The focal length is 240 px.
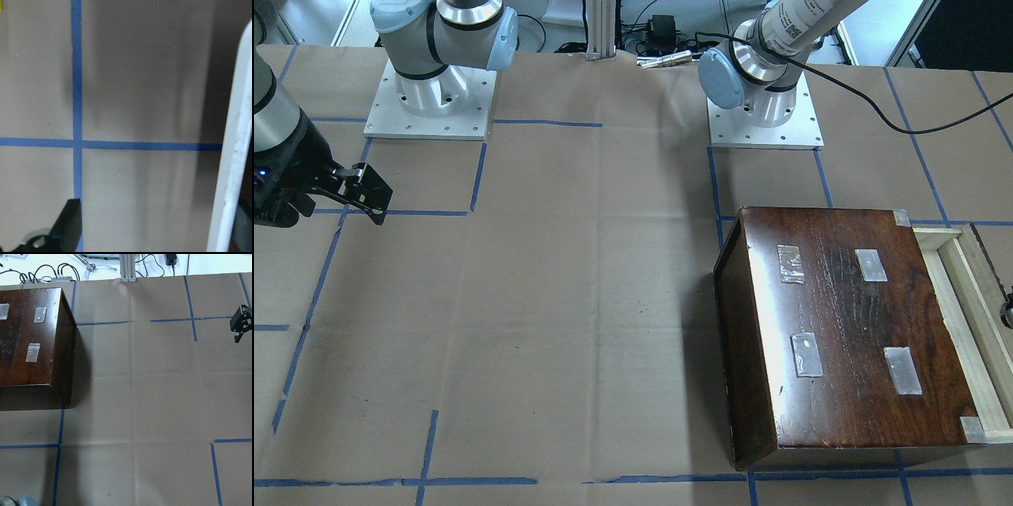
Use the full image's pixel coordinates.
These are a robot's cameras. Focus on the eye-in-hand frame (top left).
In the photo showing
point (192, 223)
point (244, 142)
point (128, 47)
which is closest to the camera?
point (244, 142)

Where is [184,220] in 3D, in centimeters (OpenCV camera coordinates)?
(7.8, 12.7, 32.5)

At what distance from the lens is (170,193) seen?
31.1 centimetres

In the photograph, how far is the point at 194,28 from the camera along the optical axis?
0.256 meters

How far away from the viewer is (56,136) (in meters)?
0.279

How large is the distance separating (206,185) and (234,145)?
0.645 feet

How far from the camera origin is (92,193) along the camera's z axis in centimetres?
30.3

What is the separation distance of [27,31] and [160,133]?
0.585 feet

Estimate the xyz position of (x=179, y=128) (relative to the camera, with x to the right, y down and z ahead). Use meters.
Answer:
(0.064, 0.003, 0.287)

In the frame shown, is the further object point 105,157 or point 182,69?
point 105,157

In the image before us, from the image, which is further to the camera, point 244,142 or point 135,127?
point 135,127

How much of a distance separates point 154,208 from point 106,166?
88 millimetres

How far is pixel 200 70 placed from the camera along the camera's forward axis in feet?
0.883

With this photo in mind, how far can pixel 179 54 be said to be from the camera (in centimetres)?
26.2

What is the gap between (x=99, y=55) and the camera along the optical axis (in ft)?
0.842

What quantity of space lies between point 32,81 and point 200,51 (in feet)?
0.600

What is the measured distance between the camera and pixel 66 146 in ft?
0.927
